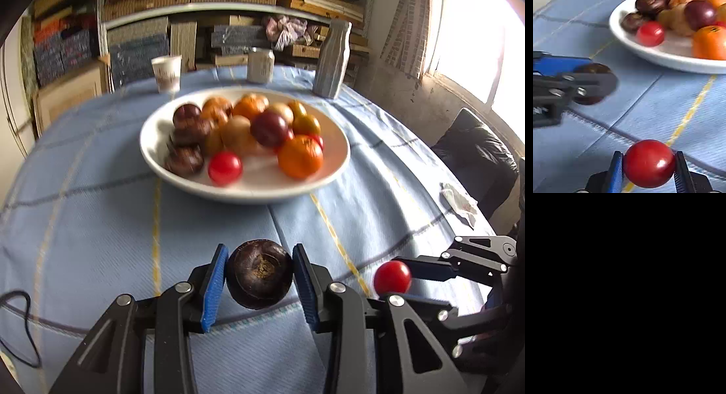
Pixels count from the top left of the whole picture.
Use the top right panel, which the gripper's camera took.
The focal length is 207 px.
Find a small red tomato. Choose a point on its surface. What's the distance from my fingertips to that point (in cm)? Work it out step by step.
Where the fingertips would meet: at (651, 162), depth ≈ 12.9 cm
Small red tomato: at (650, 167), depth ≈ 10.8 cm
Ahead = object depth − fingertip depth = 10.8 − 12.9 = -2.1 cm
Right of the fingertips ≈ -0.1 cm
Down from the fingertips ≈ -0.3 cm
Straight-line distance = √(ahead² + right² + down²) = √((-2.1)² + (-0.1)² + (-0.3)²) = 2.1 cm
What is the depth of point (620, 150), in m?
0.17
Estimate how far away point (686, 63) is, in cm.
18.2
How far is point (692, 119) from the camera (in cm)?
18.0
